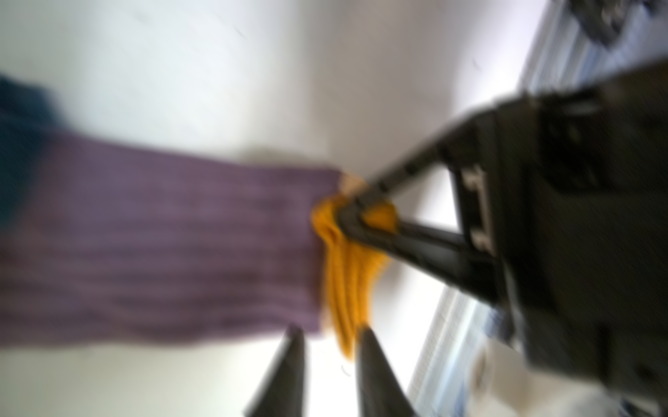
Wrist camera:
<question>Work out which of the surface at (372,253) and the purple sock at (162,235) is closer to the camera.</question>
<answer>Looking at the surface at (372,253) and the purple sock at (162,235), the camera sits closer to the purple sock at (162,235).</answer>
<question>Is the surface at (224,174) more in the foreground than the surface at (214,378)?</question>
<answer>yes</answer>
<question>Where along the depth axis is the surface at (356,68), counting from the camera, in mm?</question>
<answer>As far as I can tell, the surface at (356,68) is 123 millimetres from the camera.</answer>
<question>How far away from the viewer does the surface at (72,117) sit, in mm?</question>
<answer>The surface at (72,117) sits 84 millimetres from the camera.</answer>
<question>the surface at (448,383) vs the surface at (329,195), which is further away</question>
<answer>Of the pair the surface at (448,383) and the surface at (329,195), the one farther out is the surface at (448,383).</answer>
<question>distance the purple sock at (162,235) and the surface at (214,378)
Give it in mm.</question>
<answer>The segment joining the purple sock at (162,235) and the surface at (214,378) has a length of 82 millimetres.</answer>
